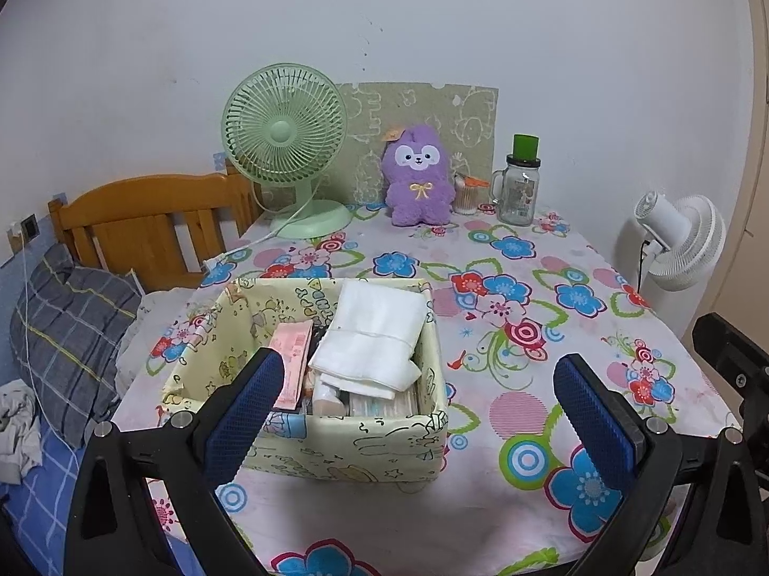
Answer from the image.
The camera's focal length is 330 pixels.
To put a marker next to the green desk fan on the side nearest the green lid, should it go on the right or left of the green desk fan in the photo?

Right.

Is it true that the green lid is anywhere but the left half of the image?

Yes.

Suppose a coordinate system puts the purple plush toy at a higher x than the green desk fan. Toward which image side, left or right, does x increase?

Right.

